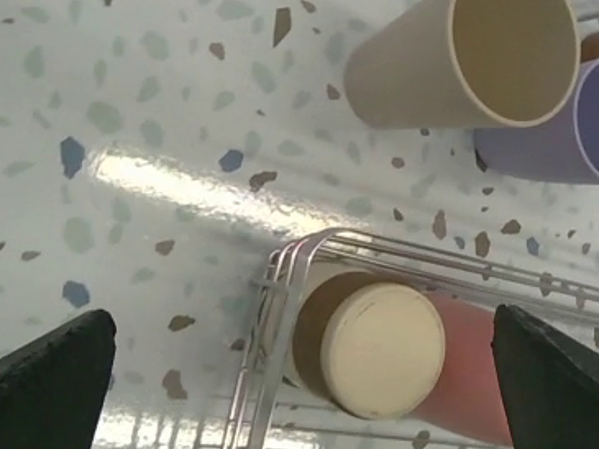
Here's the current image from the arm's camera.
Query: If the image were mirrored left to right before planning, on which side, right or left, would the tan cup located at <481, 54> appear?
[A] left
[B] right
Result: [A] left
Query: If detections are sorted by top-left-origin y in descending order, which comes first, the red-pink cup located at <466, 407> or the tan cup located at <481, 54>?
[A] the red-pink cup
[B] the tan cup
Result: [A] the red-pink cup
